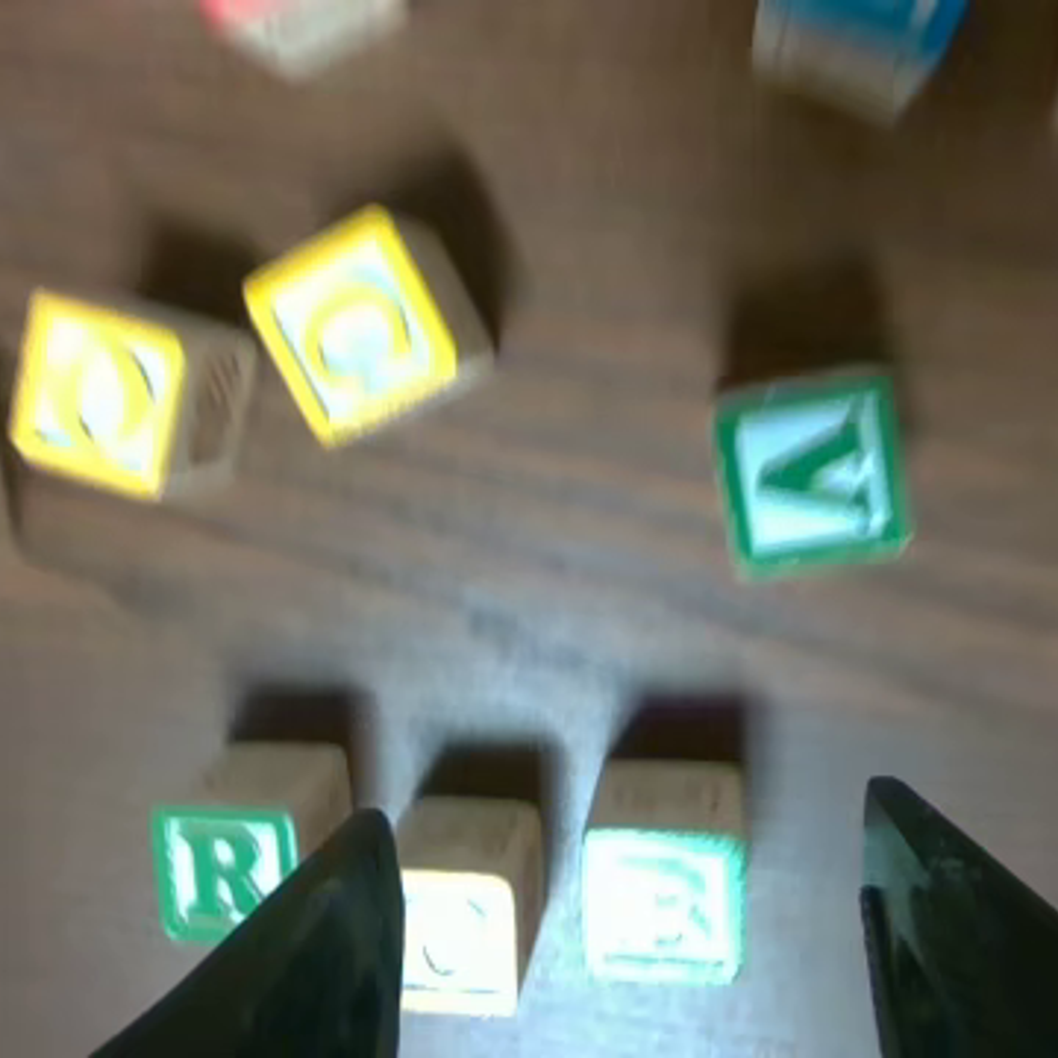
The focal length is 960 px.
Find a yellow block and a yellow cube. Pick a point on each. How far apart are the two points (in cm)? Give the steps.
Yellow block: at (104, 362), depth ≈ 17.1 cm
Yellow cube: at (365, 318), depth ≈ 16.4 cm
Gap across the image ≈ 5.0 cm
Depth gap = 17.1 − 16.4 = 0.7 cm
Total distance = √(gap across the image² + depth gap²) = √(5.0² + 0.7²) = 5.0 cm
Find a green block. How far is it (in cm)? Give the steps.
Position in the image: (809, 454)
Opposite edges: (799, 380), (825, 566)
Apparent size = √((825 − 799)² + (566 − 380)²) = 188 px
Real size ≈ 3.2 cm
Distance from the camera = focal length × real size ÷ apparent size = 960 × 3.2 ÷ 188 = 16.3 cm
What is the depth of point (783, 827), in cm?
20.4
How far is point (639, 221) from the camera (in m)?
0.185
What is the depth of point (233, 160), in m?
0.192
